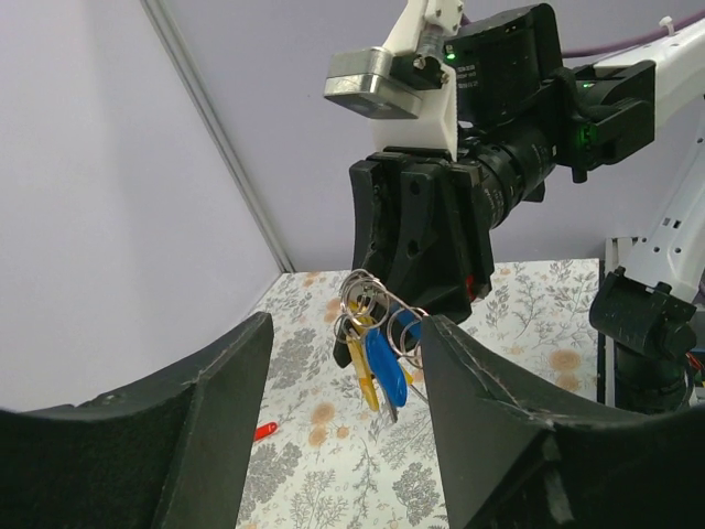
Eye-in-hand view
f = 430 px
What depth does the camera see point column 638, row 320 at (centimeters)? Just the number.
42.7
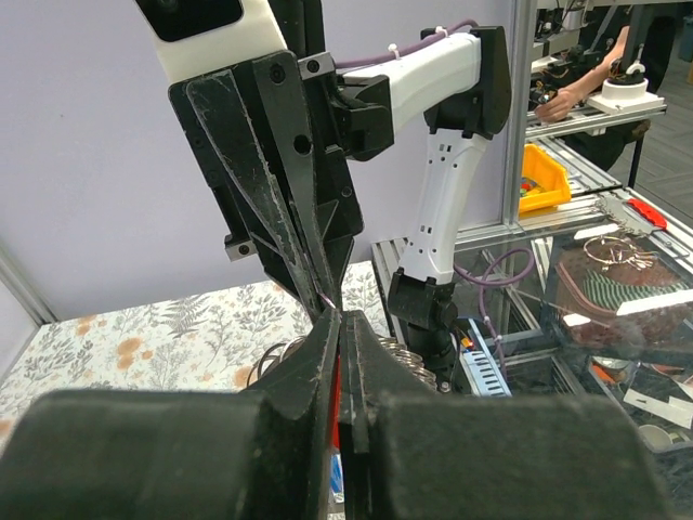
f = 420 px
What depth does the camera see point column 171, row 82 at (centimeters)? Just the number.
18.9
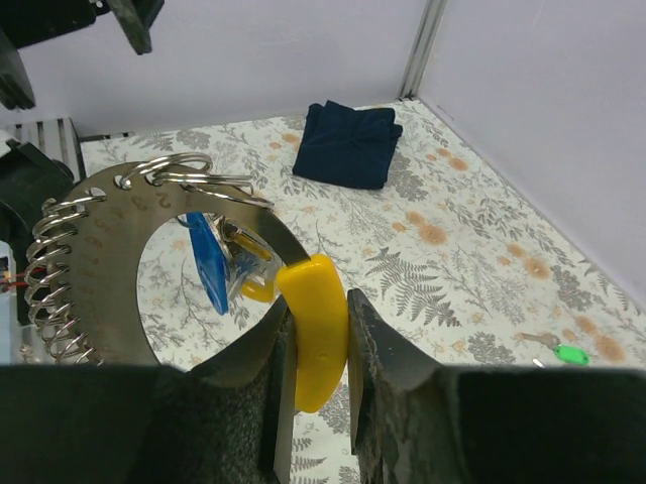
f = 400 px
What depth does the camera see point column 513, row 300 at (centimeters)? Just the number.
57.2
